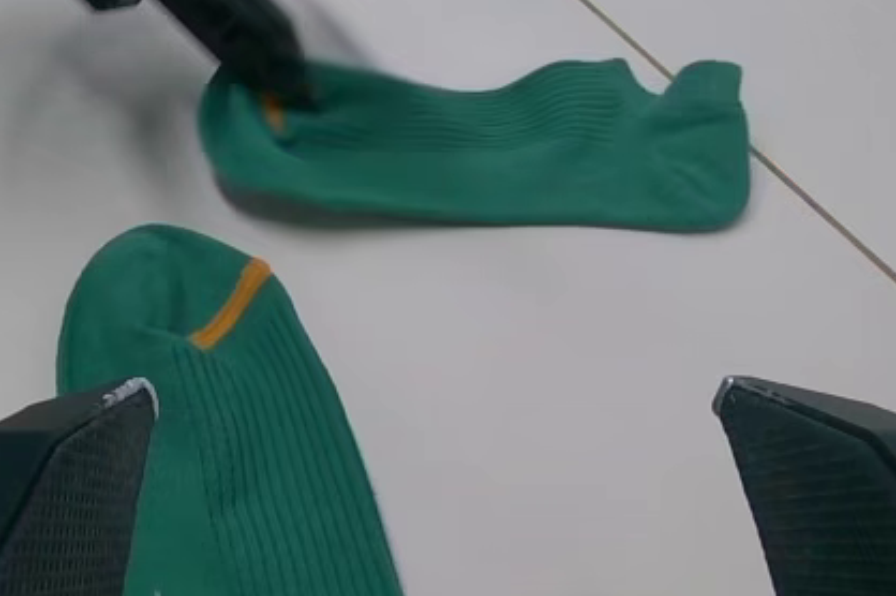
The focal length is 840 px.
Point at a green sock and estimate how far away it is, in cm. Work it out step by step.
Position in the image: (571, 142)
Edges: (201, 136), (746, 148)
Size in the image = √((746 - 201)² + (148 - 136)²) = 545 px
Actual size ≈ 21.1 cm
Distance from the camera = focal length · actual size / size in the image = 840 · 21.1 / 545 = 32.5 cm
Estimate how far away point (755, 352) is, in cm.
26.0
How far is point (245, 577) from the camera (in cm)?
19.2
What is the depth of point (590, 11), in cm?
40.6
